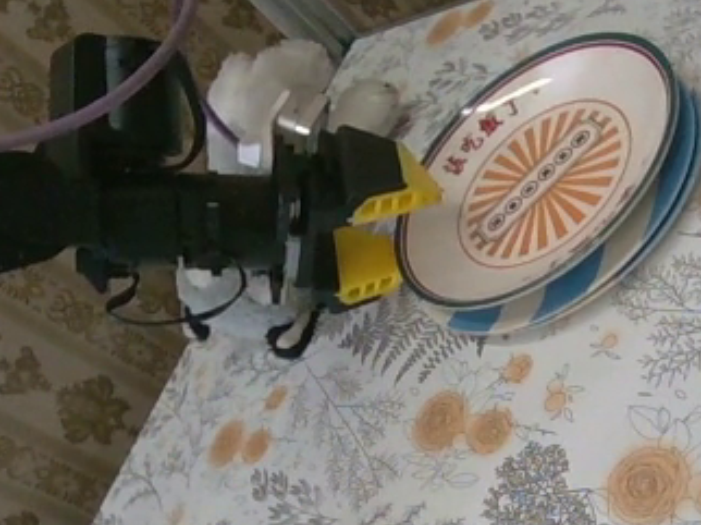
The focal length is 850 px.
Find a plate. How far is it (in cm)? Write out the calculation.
Position in the image: (540, 166)
Edges: (416, 292), (658, 50)
Size in the image = sqrt((658 - 416)^2 + (292 - 50)^2) = 342 px
Real size: about 19.8 cm
Depth = focal length * real size / size in the image = 850 * 19.8 / 342 = 49.2 cm
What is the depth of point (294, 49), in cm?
65.6
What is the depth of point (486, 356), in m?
0.505
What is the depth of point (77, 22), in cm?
75.9
